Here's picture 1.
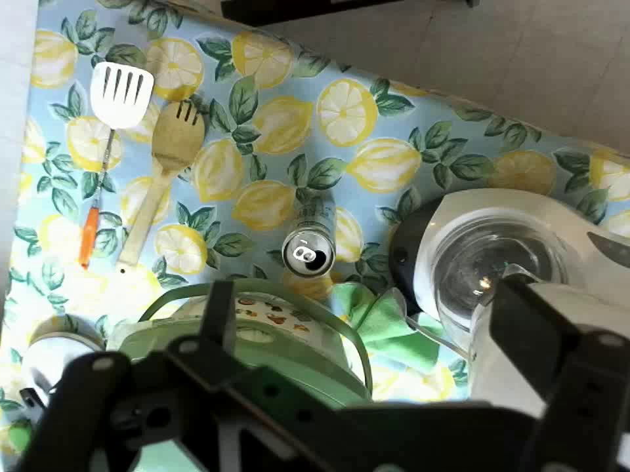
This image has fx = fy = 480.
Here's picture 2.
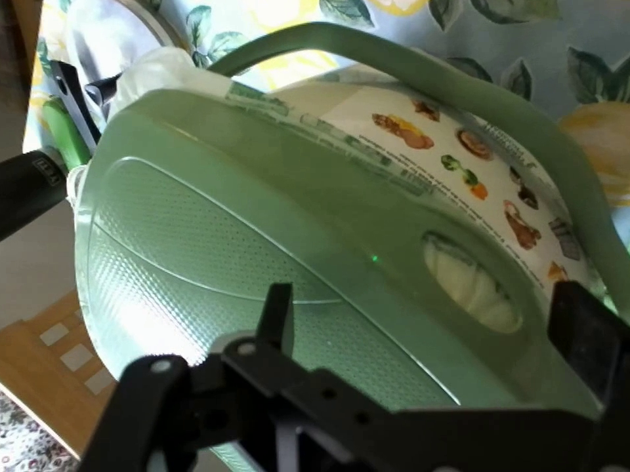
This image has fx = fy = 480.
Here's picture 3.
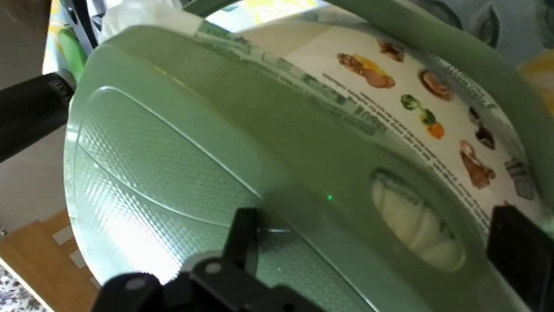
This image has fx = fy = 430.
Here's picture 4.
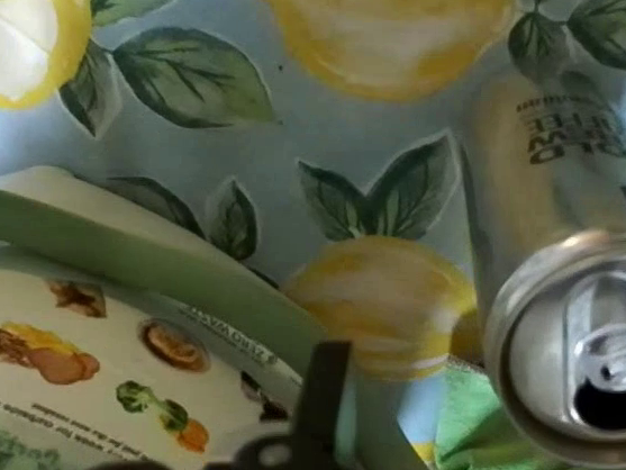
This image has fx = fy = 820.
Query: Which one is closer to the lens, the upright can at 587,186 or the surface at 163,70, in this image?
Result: The upright can at 587,186.
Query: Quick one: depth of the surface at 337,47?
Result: 0.28 m.
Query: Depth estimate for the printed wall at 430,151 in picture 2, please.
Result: 0.21 m.
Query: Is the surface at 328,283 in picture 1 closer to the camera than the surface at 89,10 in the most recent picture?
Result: No.
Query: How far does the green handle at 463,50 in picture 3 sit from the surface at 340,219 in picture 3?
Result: 0.12 m.
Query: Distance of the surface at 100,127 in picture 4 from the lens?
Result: 0.31 m.
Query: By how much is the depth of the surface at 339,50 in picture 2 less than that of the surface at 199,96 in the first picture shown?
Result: 0.36 m.
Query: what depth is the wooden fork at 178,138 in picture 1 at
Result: 0.61 m.
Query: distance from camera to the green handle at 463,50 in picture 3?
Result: 0.21 m.
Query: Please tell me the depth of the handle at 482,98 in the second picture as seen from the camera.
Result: 0.23 m.
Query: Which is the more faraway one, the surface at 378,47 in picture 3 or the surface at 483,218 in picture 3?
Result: The surface at 378,47 in picture 3.
